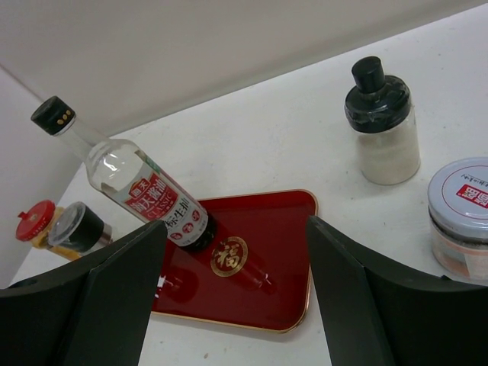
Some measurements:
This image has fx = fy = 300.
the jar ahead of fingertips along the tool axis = 0.031 metres
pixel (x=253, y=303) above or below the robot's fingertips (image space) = below
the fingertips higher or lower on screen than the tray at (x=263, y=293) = higher
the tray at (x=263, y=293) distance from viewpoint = 0.335 metres
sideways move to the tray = 0.026 metres to the right
